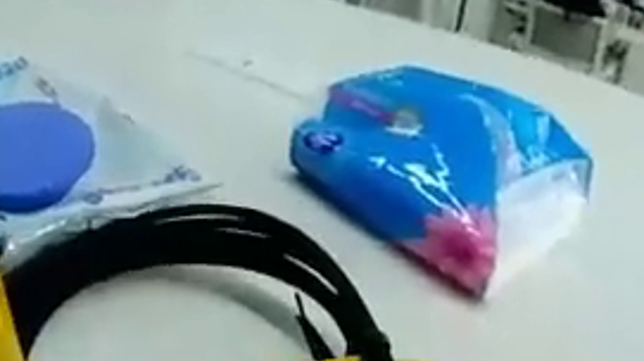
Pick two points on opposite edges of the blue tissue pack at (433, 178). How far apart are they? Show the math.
Physical span ≈ 8.9 cm
Opposite edges: (392, 242), (493, 87)
Span in pixels = √((493 - 392)² + (242 - 87)²) = 185 px
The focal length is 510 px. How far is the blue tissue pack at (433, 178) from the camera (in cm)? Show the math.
Distance = focal length · physical span / span in pixels = 510 · 8.9 / 185 = 24.5 cm
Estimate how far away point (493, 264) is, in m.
0.196
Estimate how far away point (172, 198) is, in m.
0.198
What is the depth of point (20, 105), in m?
0.243
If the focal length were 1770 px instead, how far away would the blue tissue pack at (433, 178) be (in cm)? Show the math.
Distance = focal length · physical span / span in pixels = 1770 · 8.9 / 185 = 85.2 cm
